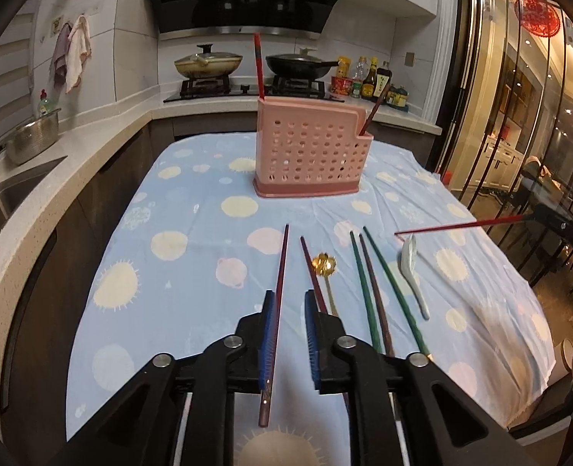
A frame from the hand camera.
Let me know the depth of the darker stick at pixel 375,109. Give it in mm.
350 millimeters.

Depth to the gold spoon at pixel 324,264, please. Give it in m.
0.256 meters.

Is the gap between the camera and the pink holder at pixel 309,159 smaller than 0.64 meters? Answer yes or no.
Yes.

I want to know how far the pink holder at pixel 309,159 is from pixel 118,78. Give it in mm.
823 millimeters.

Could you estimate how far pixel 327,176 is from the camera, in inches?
14.2 inches.

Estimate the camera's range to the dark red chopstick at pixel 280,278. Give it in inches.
9.6 inches.

